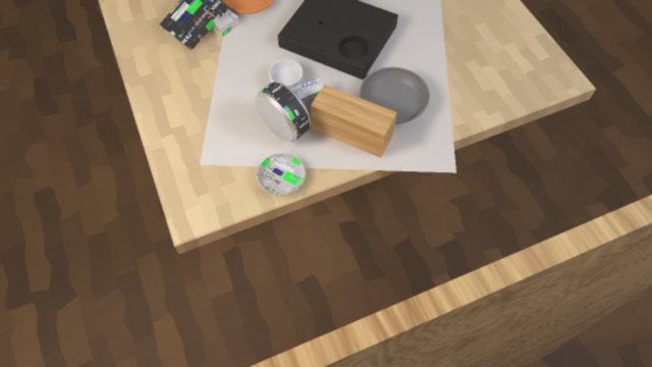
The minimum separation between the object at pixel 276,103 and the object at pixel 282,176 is 2 centimeters.
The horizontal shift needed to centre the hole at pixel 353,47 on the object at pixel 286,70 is 12 centimeters.
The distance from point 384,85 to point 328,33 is 13 centimeters.
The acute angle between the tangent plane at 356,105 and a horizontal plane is 0°.
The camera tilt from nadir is 30°.
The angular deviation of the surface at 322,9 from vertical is 90°.
